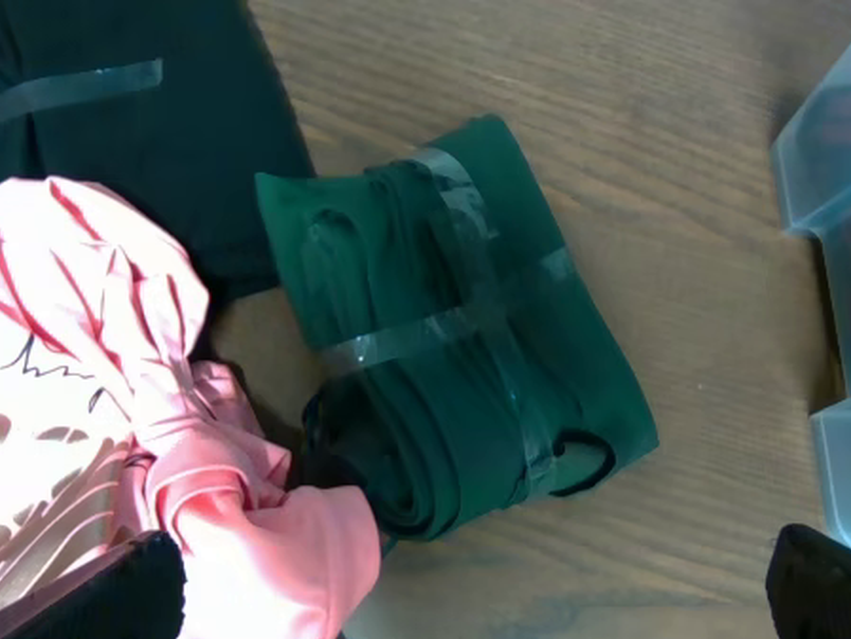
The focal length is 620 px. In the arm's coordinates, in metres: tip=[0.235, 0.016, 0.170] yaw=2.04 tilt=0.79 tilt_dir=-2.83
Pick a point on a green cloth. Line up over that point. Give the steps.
Green cloth: at (431, 425)
Spot straight below the gripper: (393, 549)
Offset right in the picture ≈ 0.009 m
Offset up in the picture ≈ 0.045 m
Picture right, in the arm's axes = (cos(yaw), sin(yaw)) = (cos(2.04), sin(2.04)) = (-0.452, 0.892)
Picture up, in the arm's axes = (-sin(yaw), cos(yaw)) = (-0.892, -0.452)
Move = offset right × picture right + offset up × picture up = 0.009 × (-0.452, 0.892) + 0.045 × (-0.892, -0.452) = (-0.044, -0.012) m
New position = tip + move = (0.235, 0.016) + (-0.044, -0.012) = (0.191, 0.004) m
Length of the move = √((-0.044)² + (-0.012)²) = 0.046 m
Lined up before moving (within 0.02 m)? 0.046 ≥ 0.02, so no
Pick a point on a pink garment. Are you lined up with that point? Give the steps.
Pink garment: at (48, 437)
Spot straight below the gripper: (393, 549)
Offset right in the picture ≈ -0.129 m
Offset up in the picture ≈ 0.036 m
Picture right, in the arm's axes = (cos(yaw), sin(yaw)) = (cos(2.04), sin(2.04)) = (-0.452, 0.892)
Picture up, in the arm's axes = (-sin(yaw), cos(yaw)) = (-0.892, -0.452)
Move = offset right × picture right + offset up × picture up = -0.129 × (-0.452, 0.892) + 0.036 × (-0.892, -0.452) = (0.026, -0.131) m
New position = tip + move = (0.235, 0.016) + (0.026, -0.131) = (0.261, -0.115) m
Length of the move = √(0.026² + (-0.131)²) = 0.134 m
Lined up (within 0.02 m)? 0.134 ≥ 0.02, so no
